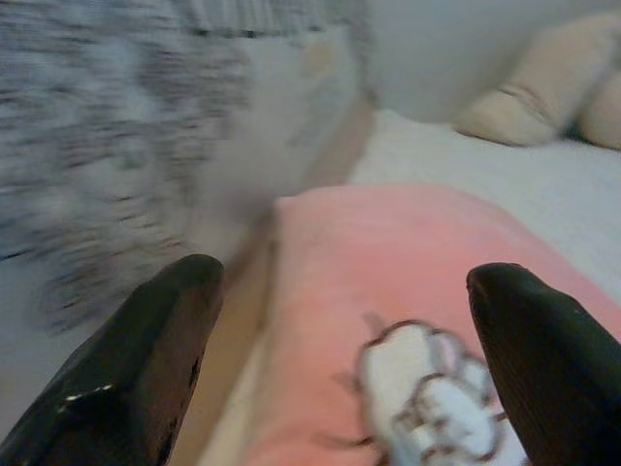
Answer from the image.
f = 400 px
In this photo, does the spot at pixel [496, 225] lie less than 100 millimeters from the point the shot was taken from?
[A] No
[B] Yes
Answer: A
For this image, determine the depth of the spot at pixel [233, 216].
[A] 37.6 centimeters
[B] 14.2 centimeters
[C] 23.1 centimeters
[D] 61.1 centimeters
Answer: A
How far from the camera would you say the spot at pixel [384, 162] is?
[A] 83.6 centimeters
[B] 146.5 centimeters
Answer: A
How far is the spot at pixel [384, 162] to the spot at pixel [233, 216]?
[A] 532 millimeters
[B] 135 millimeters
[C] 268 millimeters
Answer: A
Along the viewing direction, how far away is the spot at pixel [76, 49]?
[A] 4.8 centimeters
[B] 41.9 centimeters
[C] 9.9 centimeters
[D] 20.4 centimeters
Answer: D
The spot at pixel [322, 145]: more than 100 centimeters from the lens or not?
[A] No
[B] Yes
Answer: A
